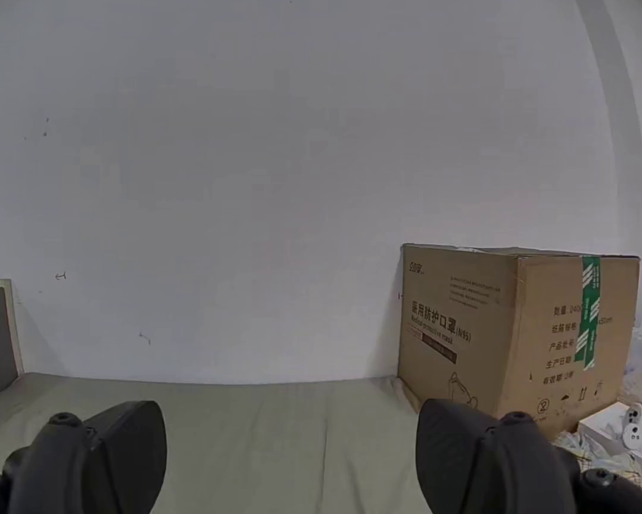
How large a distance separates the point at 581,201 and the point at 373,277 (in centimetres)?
111.8

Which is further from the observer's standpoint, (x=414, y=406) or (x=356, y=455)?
(x=414, y=406)

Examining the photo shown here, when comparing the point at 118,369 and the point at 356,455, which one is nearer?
the point at 356,455

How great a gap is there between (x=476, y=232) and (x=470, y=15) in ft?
3.144

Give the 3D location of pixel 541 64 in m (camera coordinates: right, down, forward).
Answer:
(1.058, -0.898, 1.215)

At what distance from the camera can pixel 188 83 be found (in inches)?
40.06

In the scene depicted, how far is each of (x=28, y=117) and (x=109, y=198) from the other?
0.538 meters

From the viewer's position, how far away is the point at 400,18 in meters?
1.110

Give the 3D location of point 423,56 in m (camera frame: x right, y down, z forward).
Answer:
(0.413, -0.775, 1.136)

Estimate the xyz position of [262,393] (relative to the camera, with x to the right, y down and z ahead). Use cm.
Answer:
(-18.6, 44.9, 103.6)

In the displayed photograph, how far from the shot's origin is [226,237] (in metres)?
1.079

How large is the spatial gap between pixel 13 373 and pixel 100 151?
3.017ft

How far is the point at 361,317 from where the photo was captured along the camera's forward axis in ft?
3.862

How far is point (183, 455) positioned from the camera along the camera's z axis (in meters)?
0.665

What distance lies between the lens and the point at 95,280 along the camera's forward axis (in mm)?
1006

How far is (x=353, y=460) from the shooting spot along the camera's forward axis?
0.698m

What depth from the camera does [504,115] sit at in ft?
3.952

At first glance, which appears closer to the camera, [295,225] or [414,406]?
[414,406]

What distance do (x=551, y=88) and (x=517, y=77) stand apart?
0.221 meters

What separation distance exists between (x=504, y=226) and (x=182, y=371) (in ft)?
4.408

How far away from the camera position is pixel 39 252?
0.955 metres
